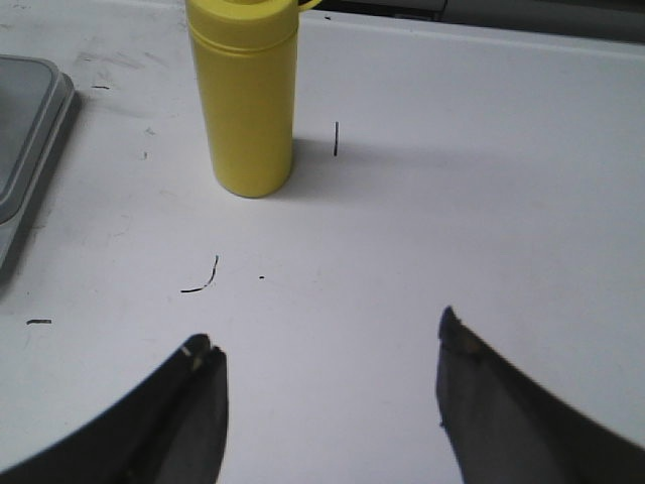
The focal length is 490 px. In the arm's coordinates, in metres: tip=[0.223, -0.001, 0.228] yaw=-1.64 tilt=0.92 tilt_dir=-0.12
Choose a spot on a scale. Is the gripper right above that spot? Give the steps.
Scale: at (38, 100)
Going straight down, the gripper lands at: (311, 475)
Error right in the image ≈ -0.205 m
Error up in the image ≈ 0.249 m
Image right, in the arm's axes = (cos(yaw), sin(yaw)) = (cos(-1.64), sin(-1.64)) = (-0.069, -0.998)
Image up, in the arm's axes = (-sin(yaw), cos(yaw)) = (0.998, -0.069)
Move = error right × image right + error up × image up = -0.205 × (-0.069, -0.998) + 0.249 × (0.998, -0.069) = (0.263, 0.187) m
Target = tip + move = (0.223, -0.001) + (0.263, 0.187) = (0.486, 0.186) m
Distance to move = √(0.263² + 0.187²) = 0.323 m
Lined up (within 0.02 m)? 0.323 ≥ 0.02, so no
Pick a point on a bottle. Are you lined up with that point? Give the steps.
Bottle: at (245, 39)
Going straight down, the gripper lands at: (311, 475)
Error right in the image ≈ -0.038 m
Error up in the image ≈ 0.190 m
Image right, in the arm's axes = (cos(yaw), sin(yaw)) = (cos(-1.64), sin(-1.64)) = (-0.069, -0.998)
Image up, in the arm's axes = (-sin(yaw), cos(yaw)) = (0.998, -0.069)
Move = error right × image right + error up × image up = -0.038 × (-0.069, -0.998) + 0.190 × (0.998, -0.069) = (0.192, 0.025) m
Target = tip + move = (0.223, -0.001) + (0.192, 0.025) = (0.415, 0.024) m
Distance to move = √(0.192² + 0.025²) = 0.194 m
Lined up (within 0.02 m)? 0.194 ≥ 0.02, so no
